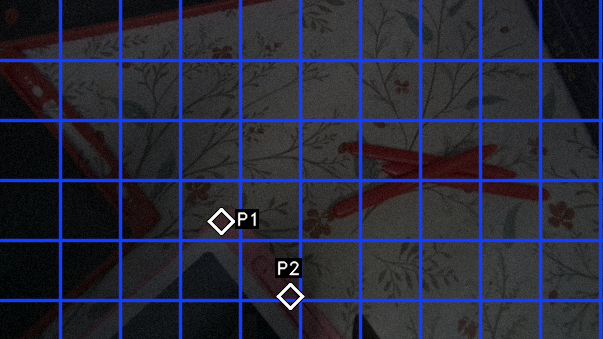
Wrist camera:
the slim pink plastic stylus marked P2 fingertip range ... 3.3 cm
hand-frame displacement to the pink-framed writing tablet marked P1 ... 4.6 cm to the left, 1.6 cm up, 4.9 cm forward
